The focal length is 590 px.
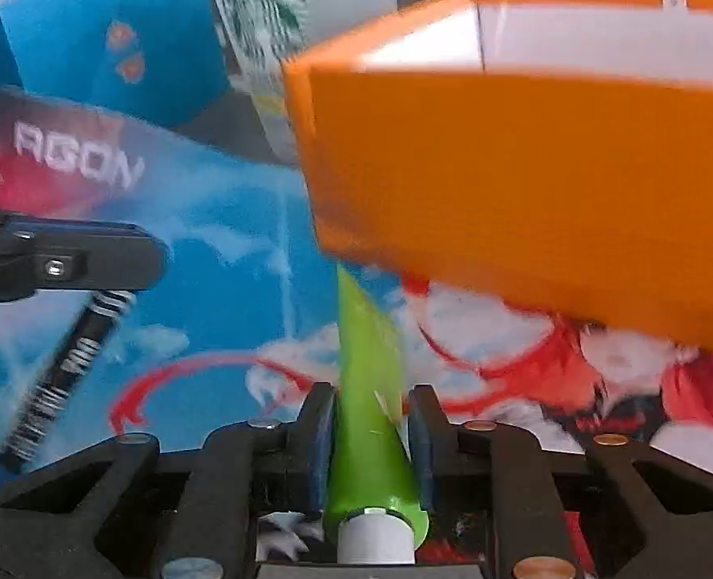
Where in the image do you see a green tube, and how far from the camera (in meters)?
(369, 414), 0.132 meters

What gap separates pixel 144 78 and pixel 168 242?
0.281 meters

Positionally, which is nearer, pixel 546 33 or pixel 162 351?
pixel 162 351

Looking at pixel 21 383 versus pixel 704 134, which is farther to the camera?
pixel 21 383

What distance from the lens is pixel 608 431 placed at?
18.7cm

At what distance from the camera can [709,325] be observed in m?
0.191

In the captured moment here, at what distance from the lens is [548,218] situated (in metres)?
0.209

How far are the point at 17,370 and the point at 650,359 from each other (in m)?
0.303

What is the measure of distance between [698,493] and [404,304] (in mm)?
201

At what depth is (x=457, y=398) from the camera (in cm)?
21.5

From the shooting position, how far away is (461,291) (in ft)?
0.876

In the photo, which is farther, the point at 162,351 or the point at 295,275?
the point at 295,275

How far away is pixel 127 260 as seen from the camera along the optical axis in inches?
7.06

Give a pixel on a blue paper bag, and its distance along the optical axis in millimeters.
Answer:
[109, 46], 508 millimeters

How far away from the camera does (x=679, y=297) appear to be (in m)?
0.190

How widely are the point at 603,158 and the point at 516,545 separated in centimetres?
15.4

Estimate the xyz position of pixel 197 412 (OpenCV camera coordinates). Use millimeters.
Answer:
(-65, 50, 235)

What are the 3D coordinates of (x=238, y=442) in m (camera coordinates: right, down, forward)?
(-0.019, 0.024, 0.091)

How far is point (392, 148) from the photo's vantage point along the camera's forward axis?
0.790 ft

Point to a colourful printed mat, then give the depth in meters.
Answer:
(229, 286), 0.312 meters
